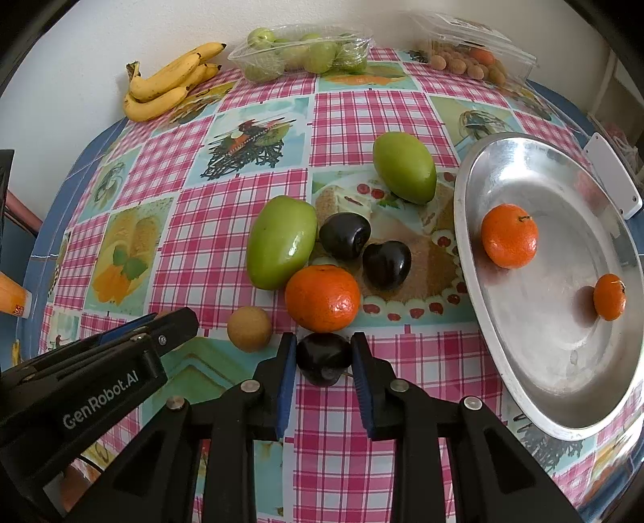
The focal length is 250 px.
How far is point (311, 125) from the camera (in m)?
0.200
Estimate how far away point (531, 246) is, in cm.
10.4
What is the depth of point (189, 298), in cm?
15.5
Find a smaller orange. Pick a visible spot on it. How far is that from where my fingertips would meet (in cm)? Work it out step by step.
Where the fingertips would meet: pixel (322, 344), depth ≈ 12.9 cm
Smaller orange: pixel (320, 295), depth ≈ 11.3 cm
Forward = object depth − fingertip depth = 11.3 − 12.9 = -1.6 cm
Right of the fingertips ≈ -0.1 cm
Down from the fingertips ≈ -2.8 cm
Total distance = √(forward² + right² + down²) = √((-1.6)² + (-0.1)² + (-2.8)²) = 3.2 cm
